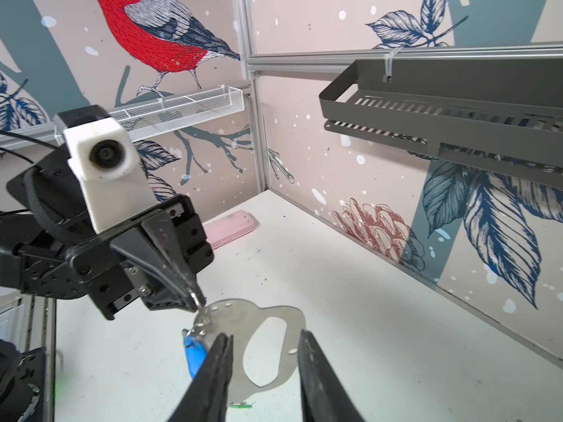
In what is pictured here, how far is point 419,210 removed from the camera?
554 millimetres

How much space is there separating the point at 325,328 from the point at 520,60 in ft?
1.574

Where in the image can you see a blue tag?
(194,353)

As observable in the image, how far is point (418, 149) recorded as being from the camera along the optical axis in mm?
353

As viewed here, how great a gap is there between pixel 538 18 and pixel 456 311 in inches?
18.02

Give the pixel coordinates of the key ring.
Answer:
(201, 328)

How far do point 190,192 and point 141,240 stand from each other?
66.9 centimetres

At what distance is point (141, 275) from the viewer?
0.569 ft

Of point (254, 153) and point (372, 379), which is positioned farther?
point (254, 153)

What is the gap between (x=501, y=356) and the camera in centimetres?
44.2

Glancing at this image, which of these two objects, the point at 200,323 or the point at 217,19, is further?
the point at 217,19

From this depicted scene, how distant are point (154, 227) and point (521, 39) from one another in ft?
1.688

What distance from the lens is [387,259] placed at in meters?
0.632

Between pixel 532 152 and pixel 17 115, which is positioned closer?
pixel 532 152

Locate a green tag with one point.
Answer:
[239,406]

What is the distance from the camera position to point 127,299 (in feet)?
0.637

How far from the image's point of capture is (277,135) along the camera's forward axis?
0.816 metres

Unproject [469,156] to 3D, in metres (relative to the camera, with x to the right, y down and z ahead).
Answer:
(0.235, -0.064, 0.317)

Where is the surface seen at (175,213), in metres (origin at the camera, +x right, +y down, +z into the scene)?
(-0.099, 0.002, 0.213)

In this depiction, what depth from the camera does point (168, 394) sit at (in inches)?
16.14
